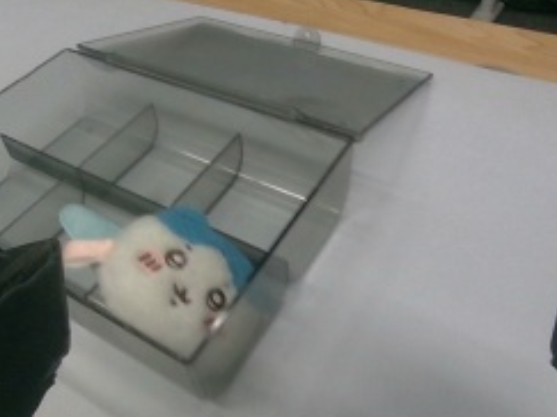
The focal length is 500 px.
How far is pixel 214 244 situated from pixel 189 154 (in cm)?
10.4

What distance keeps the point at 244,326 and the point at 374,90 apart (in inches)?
7.63

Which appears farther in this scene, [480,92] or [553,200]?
[480,92]

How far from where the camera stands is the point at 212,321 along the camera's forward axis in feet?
0.59

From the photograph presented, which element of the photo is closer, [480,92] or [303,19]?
[480,92]

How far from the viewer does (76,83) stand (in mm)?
299

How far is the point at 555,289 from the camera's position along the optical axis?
218 mm

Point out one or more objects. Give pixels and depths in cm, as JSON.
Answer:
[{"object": "box", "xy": [120, 150], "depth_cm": 26.6}, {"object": "plush toy", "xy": [166, 269], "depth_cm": 18.0}]

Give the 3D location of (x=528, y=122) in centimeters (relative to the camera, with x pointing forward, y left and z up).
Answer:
(29.4, -14.3, 4.9)

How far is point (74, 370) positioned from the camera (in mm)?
198

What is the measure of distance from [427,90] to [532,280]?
14.4 cm

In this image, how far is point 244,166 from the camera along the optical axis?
0.28 meters

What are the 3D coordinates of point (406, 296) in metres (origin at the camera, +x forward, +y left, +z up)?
(0.218, -0.056, -0.039)

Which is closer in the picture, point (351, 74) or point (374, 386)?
point (374, 386)

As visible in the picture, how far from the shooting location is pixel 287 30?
1.232ft

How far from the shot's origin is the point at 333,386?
7.51 inches

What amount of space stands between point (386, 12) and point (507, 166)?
209 millimetres

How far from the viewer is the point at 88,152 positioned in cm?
29.1
